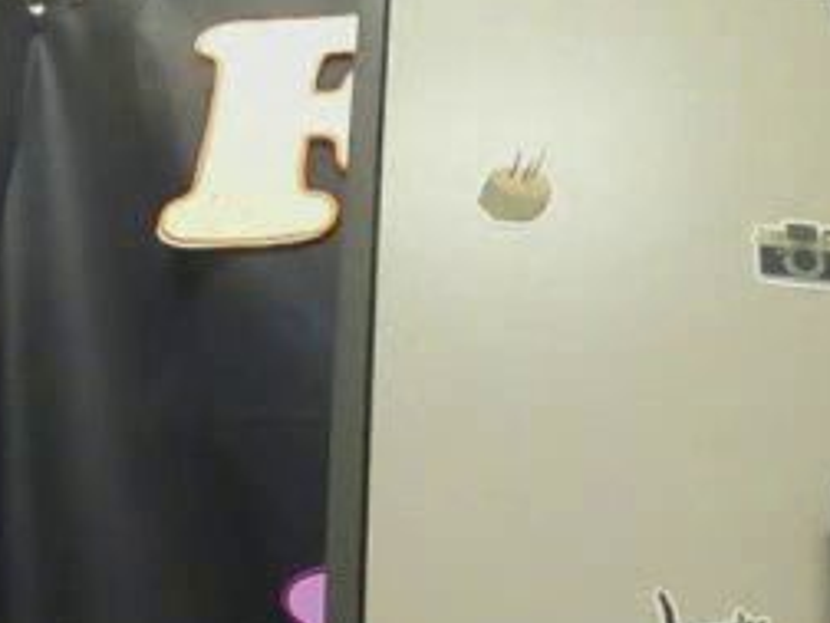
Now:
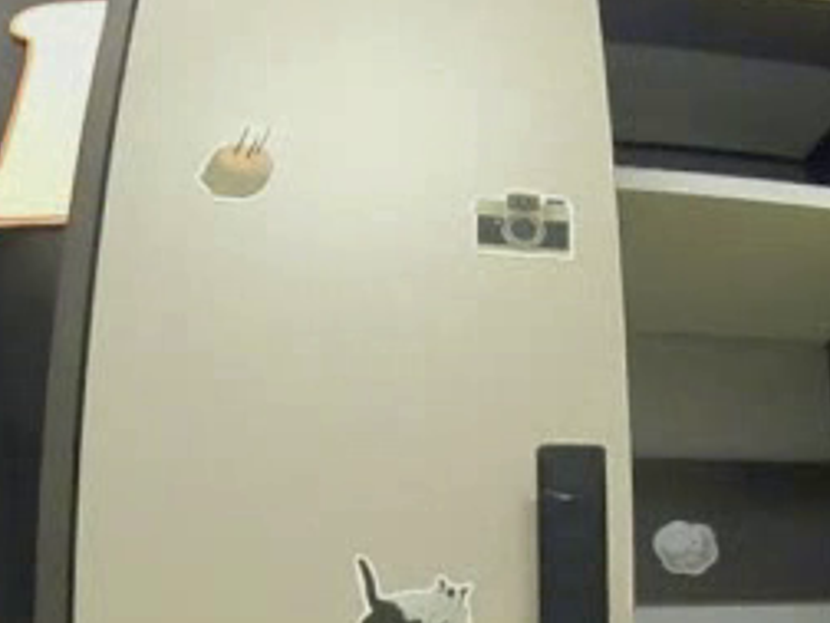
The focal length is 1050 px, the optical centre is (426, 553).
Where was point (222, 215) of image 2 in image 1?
[499, 239]
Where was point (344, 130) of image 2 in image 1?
[614, 155]
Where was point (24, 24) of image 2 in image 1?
[211, 44]
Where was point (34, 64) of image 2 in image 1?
[225, 84]
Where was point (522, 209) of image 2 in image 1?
[800, 239]
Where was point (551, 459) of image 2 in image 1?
out of view
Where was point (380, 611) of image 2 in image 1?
out of view
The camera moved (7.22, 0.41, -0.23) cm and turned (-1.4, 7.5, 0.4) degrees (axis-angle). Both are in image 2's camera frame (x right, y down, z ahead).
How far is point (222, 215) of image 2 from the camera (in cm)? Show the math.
Match in image 1: (499, 239)
Lens distortion: too large to triangulate
Estimated depth ~ 48.4 cm
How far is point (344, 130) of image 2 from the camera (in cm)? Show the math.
Match in image 1: (614, 155)
Lens distortion: too large to triangulate
Estimated depth ~ 49.5 cm
